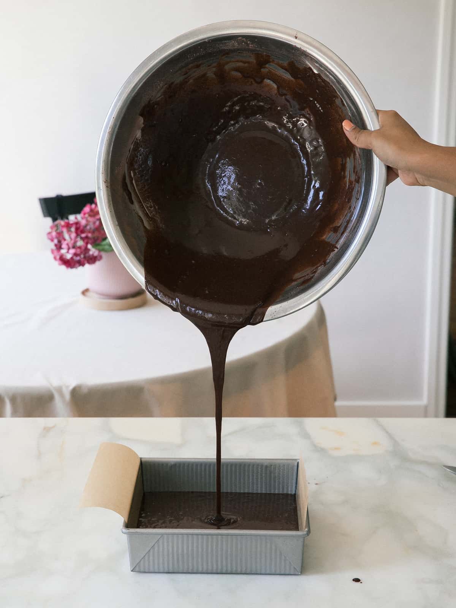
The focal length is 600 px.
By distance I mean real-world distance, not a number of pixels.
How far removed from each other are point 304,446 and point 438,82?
2.27 meters

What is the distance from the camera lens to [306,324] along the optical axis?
1676mm

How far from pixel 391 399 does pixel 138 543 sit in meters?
2.62

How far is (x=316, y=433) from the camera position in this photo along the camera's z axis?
1.02m

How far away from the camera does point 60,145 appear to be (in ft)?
9.55

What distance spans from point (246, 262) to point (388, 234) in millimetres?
2177

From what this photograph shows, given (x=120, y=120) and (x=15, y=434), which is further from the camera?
(x=15, y=434)

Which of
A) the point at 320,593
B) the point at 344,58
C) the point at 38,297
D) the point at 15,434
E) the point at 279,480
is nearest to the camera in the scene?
the point at 320,593

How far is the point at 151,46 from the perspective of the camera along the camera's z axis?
9.06ft

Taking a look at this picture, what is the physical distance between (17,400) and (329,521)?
83 centimetres

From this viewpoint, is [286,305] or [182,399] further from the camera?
[182,399]

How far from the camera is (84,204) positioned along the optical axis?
2.42 meters

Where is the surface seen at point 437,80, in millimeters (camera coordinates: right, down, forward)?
(942, -1002, 2715)

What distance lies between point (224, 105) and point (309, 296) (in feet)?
0.97

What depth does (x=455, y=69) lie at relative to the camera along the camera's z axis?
2.70 metres

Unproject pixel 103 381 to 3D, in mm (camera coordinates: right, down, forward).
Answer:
(-284, 176, 1376)

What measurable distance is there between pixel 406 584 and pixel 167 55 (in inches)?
26.8

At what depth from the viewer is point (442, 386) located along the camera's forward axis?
304 centimetres

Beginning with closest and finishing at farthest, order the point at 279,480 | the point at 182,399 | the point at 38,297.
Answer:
the point at 279,480, the point at 182,399, the point at 38,297

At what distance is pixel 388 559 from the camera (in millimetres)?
723

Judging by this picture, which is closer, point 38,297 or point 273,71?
point 273,71

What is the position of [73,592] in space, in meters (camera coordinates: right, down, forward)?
(-0.17, 0.32, 0.67)

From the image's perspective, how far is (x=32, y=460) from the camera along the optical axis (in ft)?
3.07
